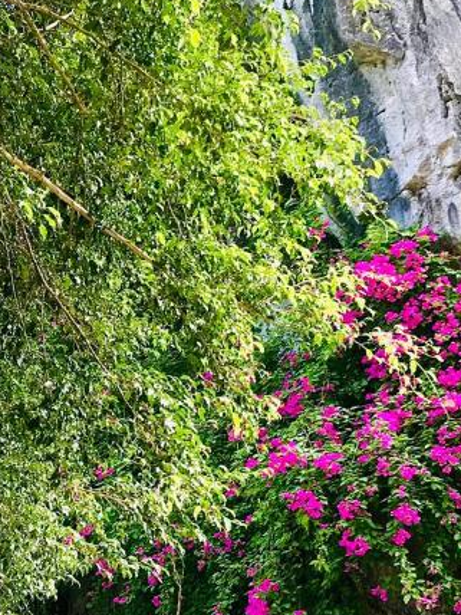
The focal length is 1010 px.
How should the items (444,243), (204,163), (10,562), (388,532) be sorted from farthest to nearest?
(444,243)
(388,532)
(10,562)
(204,163)

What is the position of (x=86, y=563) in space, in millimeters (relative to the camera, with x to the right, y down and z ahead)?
(-1301, 2324, 8999)

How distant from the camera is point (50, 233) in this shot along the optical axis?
19.8ft

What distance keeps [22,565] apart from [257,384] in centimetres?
433

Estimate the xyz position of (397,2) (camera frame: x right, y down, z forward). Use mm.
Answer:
(1967, -3634, 12444)

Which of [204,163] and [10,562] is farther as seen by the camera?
[10,562]

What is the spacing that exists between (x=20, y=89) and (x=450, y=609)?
19.5 feet

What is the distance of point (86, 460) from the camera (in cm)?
704

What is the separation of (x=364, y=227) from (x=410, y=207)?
1.88 ft

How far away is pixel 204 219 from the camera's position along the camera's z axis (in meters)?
6.25

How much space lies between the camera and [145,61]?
18.3ft

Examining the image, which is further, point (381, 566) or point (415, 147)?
point (415, 147)

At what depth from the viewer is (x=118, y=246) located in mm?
6087

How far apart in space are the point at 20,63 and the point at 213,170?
1338mm

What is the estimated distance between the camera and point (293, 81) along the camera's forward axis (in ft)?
22.6

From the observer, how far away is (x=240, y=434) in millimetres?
6967

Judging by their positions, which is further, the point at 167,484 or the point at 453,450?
the point at 453,450

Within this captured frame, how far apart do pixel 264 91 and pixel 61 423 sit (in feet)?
8.17

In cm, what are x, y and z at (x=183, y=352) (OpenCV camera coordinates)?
(-33, 31, 690)

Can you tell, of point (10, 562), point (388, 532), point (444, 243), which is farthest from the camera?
point (444, 243)

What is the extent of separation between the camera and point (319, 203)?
7.27 metres

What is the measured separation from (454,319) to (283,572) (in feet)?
9.71

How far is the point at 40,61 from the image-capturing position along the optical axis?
5.59m
